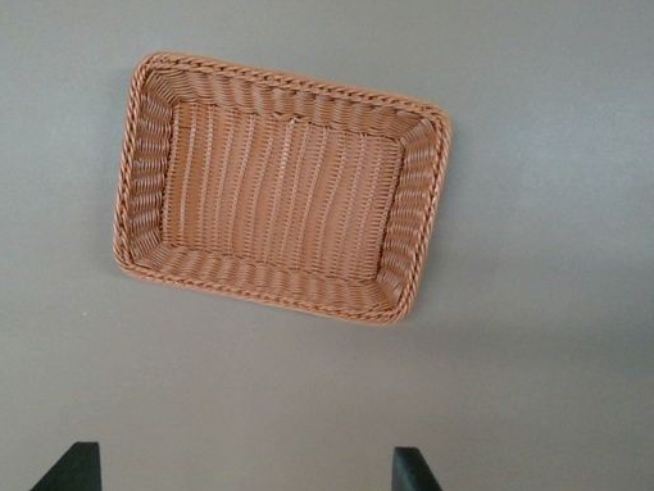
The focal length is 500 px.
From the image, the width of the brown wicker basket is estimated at 24 cm.
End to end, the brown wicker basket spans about 34 cm.
